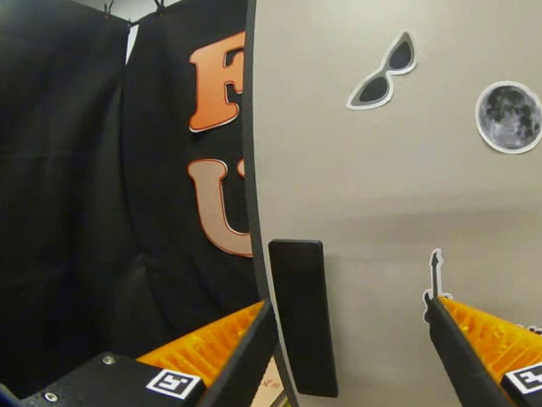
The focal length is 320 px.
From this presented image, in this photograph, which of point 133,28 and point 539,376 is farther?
point 133,28

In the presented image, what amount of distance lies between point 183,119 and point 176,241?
398 mm

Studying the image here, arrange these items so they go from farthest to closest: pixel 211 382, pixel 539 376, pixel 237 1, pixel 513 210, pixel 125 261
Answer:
pixel 125 261 → pixel 237 1 → pixel 513 210 → pixel 211 382 → pixel 539 376

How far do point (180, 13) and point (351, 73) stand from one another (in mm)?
968

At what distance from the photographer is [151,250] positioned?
95.8 centimetres

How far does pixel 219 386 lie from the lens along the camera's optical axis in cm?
8.6

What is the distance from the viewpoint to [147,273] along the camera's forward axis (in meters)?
0.972

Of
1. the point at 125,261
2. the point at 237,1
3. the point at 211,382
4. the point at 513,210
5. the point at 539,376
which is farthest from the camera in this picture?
the point at 125,261

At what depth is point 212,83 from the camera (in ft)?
2.657

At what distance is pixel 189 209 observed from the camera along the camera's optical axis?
901 millimetres

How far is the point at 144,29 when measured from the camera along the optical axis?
2.934 feet

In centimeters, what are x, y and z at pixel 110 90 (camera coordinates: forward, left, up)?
(90.2, 54.9, 38.7)

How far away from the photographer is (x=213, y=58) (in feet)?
2.618

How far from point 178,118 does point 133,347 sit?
83.8cm

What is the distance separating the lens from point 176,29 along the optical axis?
840 mm

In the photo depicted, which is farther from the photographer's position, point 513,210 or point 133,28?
point 133,28

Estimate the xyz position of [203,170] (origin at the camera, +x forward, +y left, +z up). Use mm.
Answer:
(864, 186, 98)

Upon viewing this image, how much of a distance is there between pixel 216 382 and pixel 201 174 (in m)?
0.813

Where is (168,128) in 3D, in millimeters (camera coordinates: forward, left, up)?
(884, 307, 237)

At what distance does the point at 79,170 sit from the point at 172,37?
1.739 ft

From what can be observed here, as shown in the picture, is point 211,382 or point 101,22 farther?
point 101,22

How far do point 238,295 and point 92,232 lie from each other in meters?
0.486

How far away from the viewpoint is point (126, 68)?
928mm
